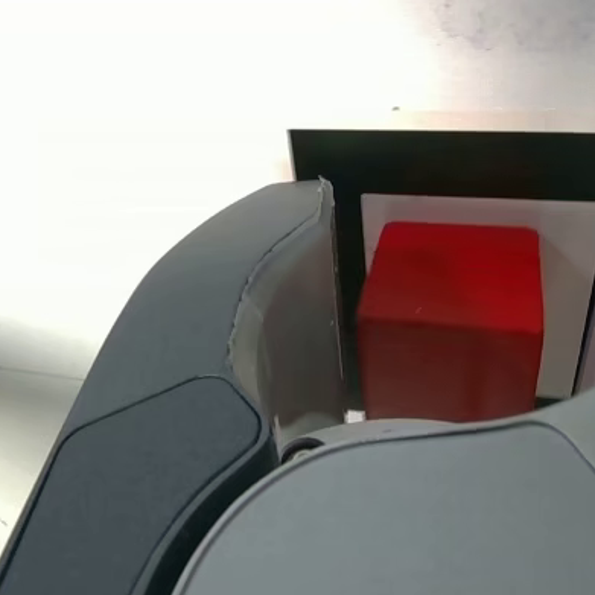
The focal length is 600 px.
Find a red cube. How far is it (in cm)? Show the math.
Position in the image: (449, 312)
Endpoints: (358, 319), (542, 326)
Apparent span = sqrt((542 - 358)**2 + (326 - 319)**2) = 184 px
True span ~ 3.9 cm
Distance from the camera = focal length * true span / apparent span = 600 * 3.9 / 184 = 12.7 cm
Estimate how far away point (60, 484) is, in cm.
6.5
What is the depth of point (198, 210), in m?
0.17
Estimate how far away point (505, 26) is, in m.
0.13
